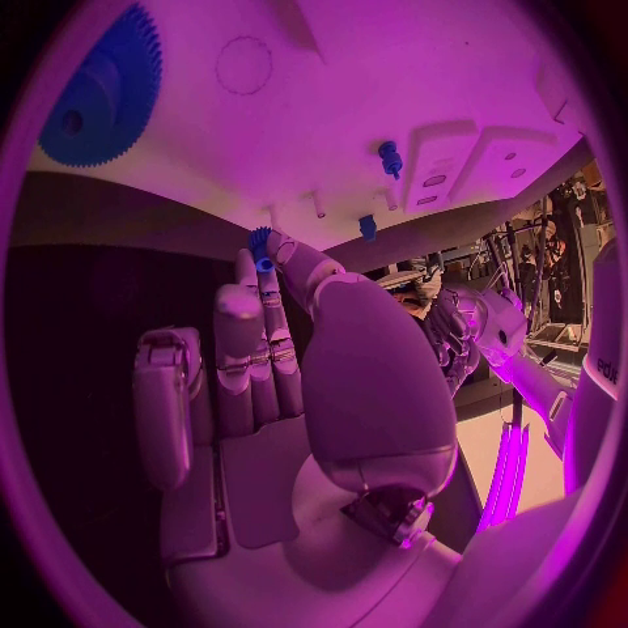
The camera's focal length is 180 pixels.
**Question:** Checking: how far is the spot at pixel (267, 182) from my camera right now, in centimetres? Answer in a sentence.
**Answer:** The spot at pixel (267, 182) sits 11.4 centimetres from the camera.

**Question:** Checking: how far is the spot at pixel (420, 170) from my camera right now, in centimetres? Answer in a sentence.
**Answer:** The spot at pixel (420, 170) sits 11.2 centimetres from the camera.

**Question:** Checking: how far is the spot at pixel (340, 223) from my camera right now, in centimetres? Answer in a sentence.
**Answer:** The spot at pixel (340, 223) sits 20.7 centimetres from the camera.

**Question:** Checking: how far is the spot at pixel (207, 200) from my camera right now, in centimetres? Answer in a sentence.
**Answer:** The spot at pixel (207, 200) sits 10.9 centimetres from the camera.

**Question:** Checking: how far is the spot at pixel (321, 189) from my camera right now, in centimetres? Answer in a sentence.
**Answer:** The spot at pixel (321, 189) sits 13.6 centimetres from the camera.

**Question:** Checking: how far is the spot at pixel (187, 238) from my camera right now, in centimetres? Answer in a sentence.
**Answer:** The spot at pixel (187, 238) sits 15.5 centimetres from the camera.

